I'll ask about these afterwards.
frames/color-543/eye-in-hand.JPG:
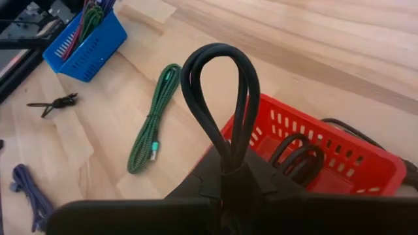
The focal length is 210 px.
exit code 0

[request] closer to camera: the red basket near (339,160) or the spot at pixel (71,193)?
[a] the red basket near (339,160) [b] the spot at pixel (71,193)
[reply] a
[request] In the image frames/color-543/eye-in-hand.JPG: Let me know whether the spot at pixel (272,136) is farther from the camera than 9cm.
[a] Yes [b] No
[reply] a
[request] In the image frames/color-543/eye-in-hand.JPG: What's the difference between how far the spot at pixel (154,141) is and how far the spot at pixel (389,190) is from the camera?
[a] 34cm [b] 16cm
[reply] b
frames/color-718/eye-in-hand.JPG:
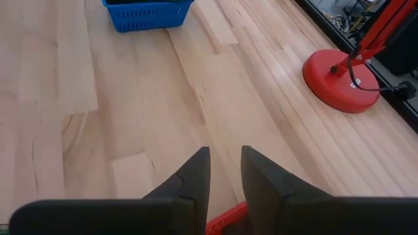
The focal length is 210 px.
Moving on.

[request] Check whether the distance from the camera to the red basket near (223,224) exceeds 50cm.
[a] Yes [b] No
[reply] b
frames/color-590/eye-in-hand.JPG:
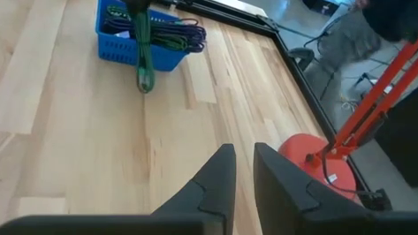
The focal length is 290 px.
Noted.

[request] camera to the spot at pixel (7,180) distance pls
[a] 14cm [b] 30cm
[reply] b
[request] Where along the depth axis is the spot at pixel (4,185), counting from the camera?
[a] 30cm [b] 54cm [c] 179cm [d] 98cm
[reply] a
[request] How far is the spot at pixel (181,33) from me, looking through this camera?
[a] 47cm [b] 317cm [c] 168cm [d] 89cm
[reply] a
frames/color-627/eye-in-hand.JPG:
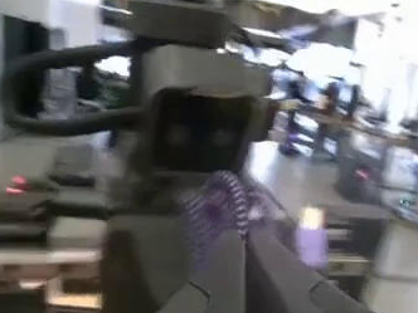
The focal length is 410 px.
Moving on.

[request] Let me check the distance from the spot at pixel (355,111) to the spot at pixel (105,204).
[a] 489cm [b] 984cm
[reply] a
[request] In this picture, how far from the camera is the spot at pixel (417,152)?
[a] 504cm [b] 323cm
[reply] a
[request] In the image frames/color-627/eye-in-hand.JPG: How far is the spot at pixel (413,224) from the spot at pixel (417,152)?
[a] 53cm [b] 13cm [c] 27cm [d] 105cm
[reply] d
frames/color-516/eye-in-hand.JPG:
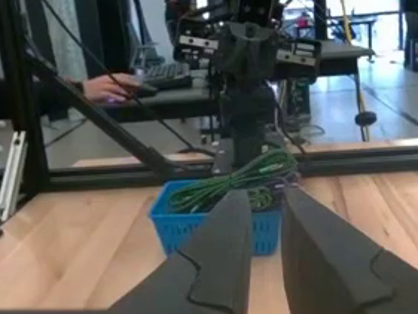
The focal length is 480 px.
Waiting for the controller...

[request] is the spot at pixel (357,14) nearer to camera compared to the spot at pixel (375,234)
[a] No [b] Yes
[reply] a
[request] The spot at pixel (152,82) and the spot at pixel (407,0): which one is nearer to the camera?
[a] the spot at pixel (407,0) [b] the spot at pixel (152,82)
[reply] b
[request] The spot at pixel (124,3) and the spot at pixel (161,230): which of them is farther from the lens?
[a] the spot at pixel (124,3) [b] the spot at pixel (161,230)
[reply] a
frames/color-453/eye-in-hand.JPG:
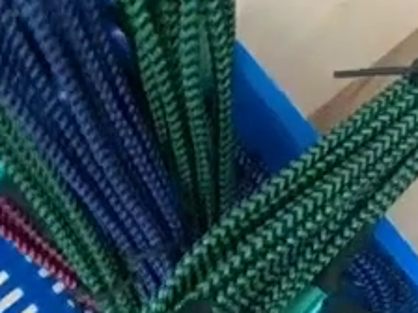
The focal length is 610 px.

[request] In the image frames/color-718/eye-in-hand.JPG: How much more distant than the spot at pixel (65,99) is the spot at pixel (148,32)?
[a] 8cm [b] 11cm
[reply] b
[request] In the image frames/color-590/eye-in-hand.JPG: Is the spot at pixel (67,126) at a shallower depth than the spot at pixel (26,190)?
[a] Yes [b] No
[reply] b
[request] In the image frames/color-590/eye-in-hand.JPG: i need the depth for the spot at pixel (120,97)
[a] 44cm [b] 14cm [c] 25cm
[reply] a
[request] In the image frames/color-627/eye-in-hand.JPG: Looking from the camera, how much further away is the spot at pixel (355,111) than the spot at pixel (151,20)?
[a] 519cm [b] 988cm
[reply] a
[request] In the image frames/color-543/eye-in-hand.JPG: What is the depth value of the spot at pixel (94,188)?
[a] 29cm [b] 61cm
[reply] a
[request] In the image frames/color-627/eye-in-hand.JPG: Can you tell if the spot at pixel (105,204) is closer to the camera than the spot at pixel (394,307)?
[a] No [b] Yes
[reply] b
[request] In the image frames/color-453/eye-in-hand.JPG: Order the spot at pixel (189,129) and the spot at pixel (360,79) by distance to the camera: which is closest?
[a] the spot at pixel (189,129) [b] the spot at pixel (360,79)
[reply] a
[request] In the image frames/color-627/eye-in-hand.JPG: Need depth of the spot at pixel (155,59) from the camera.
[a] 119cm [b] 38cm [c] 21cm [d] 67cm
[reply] c
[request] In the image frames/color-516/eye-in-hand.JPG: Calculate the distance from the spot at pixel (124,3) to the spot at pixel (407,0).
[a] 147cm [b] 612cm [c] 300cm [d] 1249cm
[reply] c
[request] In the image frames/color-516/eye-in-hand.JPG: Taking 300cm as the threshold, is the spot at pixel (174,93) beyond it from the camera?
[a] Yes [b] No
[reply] b
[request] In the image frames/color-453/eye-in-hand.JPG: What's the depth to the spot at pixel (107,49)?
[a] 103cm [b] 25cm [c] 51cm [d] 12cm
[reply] d
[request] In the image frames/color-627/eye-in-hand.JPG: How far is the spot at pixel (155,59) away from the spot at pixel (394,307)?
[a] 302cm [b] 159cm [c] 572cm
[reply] a
